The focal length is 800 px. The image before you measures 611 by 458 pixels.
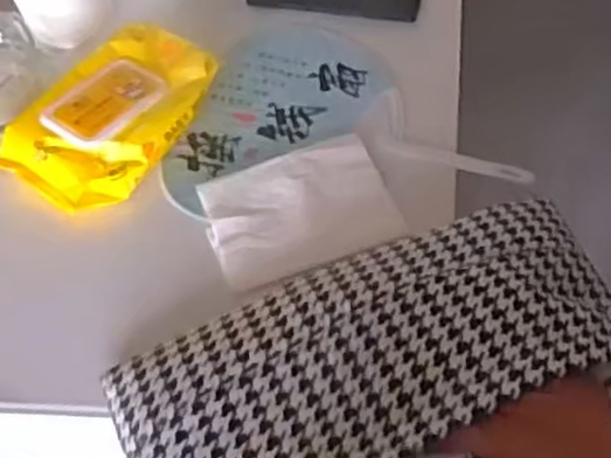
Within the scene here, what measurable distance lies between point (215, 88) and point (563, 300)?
374 millimetres

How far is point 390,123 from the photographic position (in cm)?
68.8

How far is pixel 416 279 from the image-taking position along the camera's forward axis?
1.777 feet

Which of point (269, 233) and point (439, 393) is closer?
point (439, 393)

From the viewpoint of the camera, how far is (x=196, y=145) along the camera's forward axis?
708mm

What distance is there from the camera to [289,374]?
0.520m

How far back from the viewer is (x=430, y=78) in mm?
703

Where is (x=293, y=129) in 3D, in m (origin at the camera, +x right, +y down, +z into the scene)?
(-0.009, -0.087, 0.700)

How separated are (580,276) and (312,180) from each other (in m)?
0.231

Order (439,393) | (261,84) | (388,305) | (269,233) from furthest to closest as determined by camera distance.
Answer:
(261,84) > (269,233) > (388,305) > (439,393)

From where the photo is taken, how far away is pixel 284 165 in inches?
26.33

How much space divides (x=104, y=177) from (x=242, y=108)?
13.3 cm

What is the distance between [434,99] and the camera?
27.27 inches

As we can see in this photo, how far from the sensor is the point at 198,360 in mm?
550

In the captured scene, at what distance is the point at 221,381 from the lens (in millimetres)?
532

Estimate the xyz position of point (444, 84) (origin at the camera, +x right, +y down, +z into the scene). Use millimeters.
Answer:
(123, -129, 700)

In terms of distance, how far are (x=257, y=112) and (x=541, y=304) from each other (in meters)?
0.322

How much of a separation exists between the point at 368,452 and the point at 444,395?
5.6 centimetres

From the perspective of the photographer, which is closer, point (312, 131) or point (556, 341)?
point (556, 341)

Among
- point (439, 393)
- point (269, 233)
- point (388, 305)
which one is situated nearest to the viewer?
point (439, 393)

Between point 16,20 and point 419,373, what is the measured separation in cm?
51.4

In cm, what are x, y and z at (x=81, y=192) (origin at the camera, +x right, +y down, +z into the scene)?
(-17.5, -2.9, 66.3)

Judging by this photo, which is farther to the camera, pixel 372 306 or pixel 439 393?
pixel 372 306
